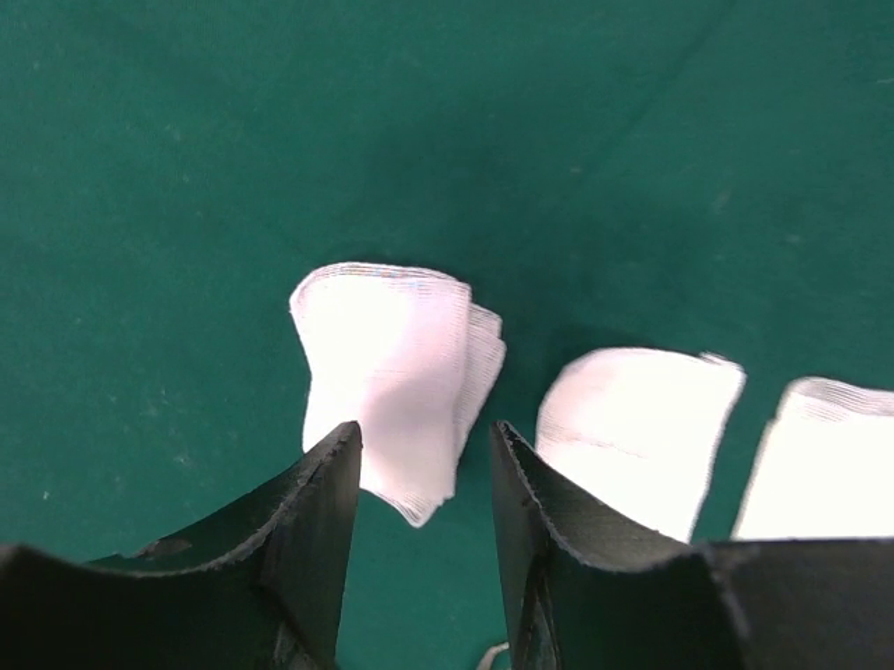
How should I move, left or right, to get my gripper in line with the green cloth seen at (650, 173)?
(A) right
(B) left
A
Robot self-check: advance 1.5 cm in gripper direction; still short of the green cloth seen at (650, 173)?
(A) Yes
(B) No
A
